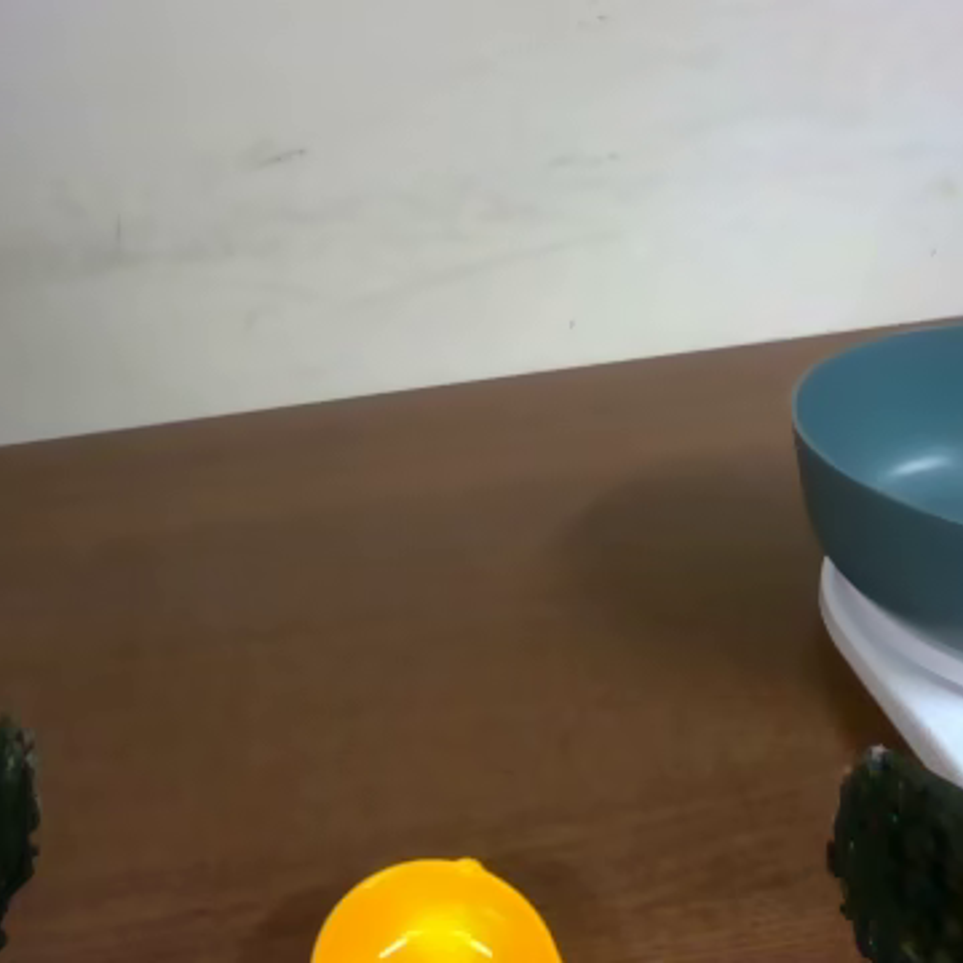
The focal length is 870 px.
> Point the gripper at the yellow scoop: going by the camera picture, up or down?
Down, in the image.
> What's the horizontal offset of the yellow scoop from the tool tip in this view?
Should be 6 millimetres left.
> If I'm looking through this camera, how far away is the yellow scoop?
Somewhere near 241 millimetres.
